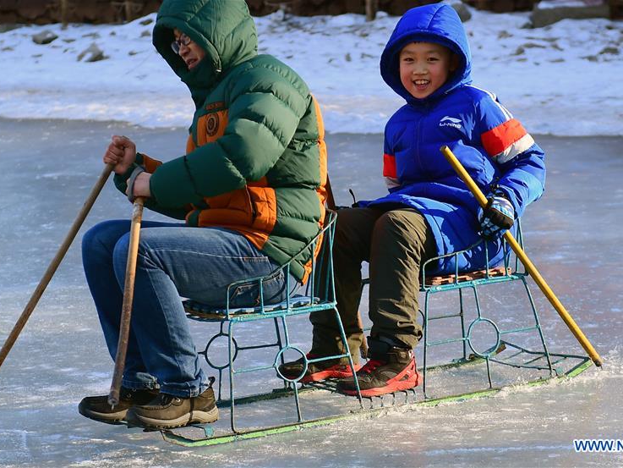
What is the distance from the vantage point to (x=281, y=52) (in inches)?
664

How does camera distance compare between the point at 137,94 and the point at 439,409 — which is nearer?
the point at 439,409

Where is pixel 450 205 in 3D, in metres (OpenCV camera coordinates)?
(0.43, -0.09, 3.63)

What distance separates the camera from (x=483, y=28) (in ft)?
55.2

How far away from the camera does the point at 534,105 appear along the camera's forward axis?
11.3m

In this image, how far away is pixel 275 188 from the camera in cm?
317

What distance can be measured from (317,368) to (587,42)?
12651mm

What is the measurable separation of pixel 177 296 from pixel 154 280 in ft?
0.26

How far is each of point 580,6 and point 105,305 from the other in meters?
14.4

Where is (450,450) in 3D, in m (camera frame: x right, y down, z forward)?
(0.37, 0.58, 3.15)

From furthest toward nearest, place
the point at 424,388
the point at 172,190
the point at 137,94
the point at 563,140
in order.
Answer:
the point at 137,94
the point at 563,140
the point at 424,388
the point at 172,190

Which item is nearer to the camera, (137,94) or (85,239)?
(85,239)

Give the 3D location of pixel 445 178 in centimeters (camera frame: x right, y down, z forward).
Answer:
(42, -17, 370)

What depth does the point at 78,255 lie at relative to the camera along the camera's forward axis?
593cm

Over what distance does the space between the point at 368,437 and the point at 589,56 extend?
12310 millimetres

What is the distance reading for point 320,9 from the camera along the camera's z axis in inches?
746

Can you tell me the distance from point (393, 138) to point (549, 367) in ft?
2.93

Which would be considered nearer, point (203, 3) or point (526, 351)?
point (203, 3)

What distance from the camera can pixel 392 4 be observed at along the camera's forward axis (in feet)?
59.8

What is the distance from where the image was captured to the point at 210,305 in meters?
3.21

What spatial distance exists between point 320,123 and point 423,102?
0.61m

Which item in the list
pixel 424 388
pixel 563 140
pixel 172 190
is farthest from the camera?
pixel 563 140

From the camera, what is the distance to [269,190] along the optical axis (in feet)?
10.3
